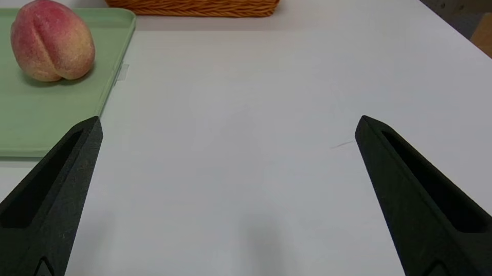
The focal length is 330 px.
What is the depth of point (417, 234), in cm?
8.2
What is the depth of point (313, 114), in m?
0.30
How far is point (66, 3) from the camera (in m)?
0.49
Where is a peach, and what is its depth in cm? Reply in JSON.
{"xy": [53, 48], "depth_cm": 28.9}
